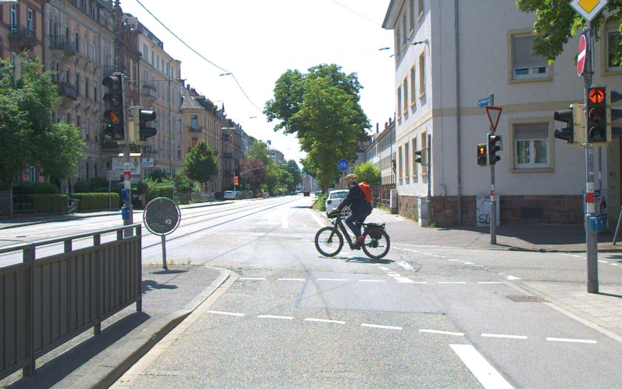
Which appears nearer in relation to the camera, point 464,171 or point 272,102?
point 464,171

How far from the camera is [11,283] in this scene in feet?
14.8

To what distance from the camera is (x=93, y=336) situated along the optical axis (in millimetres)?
6107

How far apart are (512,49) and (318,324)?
17.5 metres

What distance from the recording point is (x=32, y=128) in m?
37.6

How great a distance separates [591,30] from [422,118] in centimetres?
1576

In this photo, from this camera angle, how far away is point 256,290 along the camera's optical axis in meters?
10.0

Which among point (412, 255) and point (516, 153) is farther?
point (516, 153)

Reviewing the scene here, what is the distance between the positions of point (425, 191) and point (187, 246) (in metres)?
11.2

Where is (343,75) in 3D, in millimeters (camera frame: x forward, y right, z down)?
(64607, 3332, -11618)

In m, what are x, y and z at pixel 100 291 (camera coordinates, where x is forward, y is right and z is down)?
(6.30, -2.06, 0.90)

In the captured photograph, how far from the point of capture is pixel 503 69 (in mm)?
22253

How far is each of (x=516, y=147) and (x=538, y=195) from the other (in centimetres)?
181

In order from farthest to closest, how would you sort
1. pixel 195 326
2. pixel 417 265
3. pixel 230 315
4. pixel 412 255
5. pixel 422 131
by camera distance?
pixel 422 131 → pixel 412 255 → pixel 417 265 → pixel 230 315 → pixel 195 326

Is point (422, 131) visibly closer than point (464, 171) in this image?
No

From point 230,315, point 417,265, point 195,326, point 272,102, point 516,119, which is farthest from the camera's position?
point 272,102

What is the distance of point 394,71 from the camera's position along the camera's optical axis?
34928 mm

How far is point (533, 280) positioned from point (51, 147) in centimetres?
3322

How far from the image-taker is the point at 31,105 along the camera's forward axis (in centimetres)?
3653

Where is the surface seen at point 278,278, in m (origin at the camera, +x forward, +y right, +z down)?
(11.16, -0.56, 1.40)

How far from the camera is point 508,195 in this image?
22218 mm

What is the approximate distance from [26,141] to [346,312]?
31.9m

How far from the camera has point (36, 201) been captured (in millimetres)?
38157
